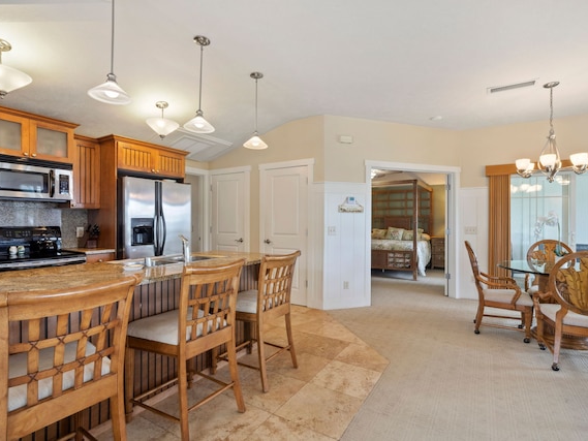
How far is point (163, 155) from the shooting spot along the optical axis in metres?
4.38

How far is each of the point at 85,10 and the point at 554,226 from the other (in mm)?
6100

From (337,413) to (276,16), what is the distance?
112 inches

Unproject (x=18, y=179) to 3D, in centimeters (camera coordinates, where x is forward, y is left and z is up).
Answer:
(316, 274, 41)

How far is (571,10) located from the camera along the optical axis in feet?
7.23

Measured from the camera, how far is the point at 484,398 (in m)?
2.12

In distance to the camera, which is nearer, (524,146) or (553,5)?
(553,5)

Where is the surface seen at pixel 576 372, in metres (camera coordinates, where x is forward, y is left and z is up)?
(2.47, -2.27, -1.22)

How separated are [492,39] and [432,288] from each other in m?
4.17

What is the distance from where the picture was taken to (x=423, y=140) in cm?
483

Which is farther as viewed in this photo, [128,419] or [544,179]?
[544,179]

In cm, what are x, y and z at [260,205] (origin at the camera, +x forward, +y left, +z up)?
(484, 51, 24)

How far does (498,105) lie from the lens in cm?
396

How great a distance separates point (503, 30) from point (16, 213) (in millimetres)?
5028

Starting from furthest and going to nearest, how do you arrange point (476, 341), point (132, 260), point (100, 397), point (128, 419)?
point (476, 341) > point (132, 260) > point (128, 419) > point (100, 397)

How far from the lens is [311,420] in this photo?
1897 mm

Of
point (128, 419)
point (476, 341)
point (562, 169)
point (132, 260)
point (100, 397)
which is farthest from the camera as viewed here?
point (562, 169)

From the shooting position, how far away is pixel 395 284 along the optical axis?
19.7 ft

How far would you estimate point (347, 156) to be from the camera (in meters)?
4.45

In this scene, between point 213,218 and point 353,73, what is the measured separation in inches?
130

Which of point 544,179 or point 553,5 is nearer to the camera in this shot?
point 553,5

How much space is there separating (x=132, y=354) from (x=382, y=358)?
1994mm

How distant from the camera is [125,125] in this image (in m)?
3.90
